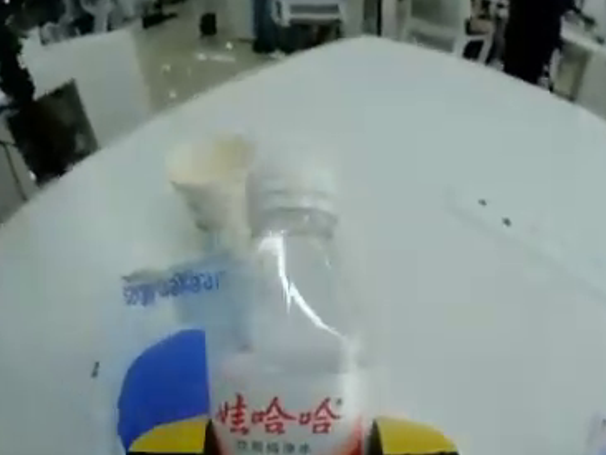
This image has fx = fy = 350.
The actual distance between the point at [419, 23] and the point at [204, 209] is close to 238.1 cm.
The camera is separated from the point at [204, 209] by 24.5 cm.
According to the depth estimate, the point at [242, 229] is 27.1 cm from the camera.
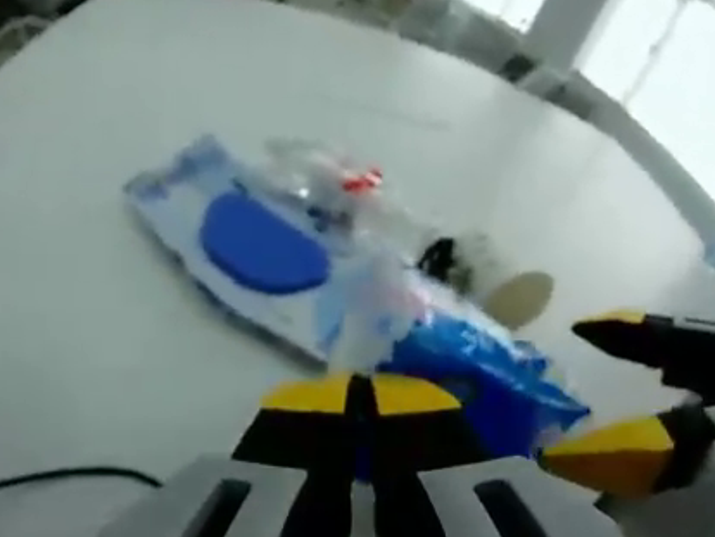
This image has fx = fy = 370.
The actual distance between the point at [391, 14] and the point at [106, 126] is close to 297.3 cm.
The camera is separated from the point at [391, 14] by 248.3 cm.
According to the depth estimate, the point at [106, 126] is 28.8 cm from the camera.
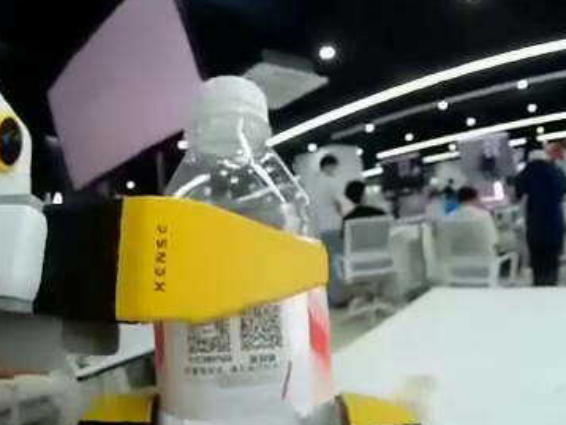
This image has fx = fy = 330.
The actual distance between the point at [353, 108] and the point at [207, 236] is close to 482.7 cm.
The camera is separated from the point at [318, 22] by 285.6 cm.
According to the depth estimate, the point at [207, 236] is 6.5 cm from the camera.
